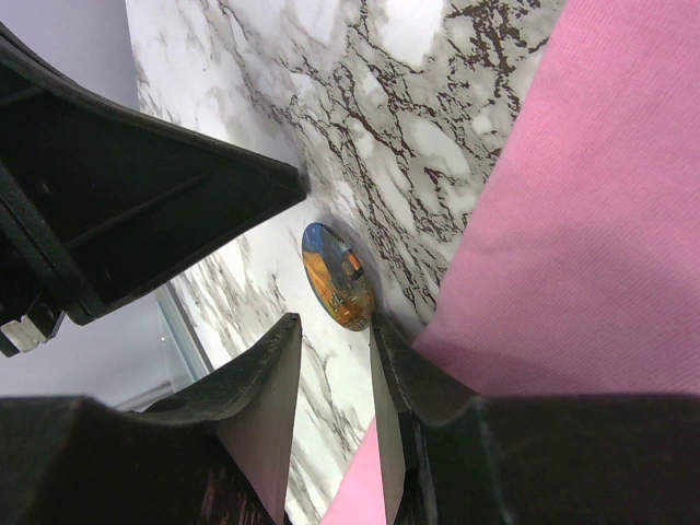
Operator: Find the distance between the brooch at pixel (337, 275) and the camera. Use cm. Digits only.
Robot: 15.3
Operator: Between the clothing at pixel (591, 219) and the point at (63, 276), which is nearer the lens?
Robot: clothing at pixel (591, 219)
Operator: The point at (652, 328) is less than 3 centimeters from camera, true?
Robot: No.
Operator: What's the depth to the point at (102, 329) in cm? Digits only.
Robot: 57.1
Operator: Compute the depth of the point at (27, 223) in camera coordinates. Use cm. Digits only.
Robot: 11.6
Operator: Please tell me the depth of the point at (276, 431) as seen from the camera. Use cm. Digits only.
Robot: 9.9
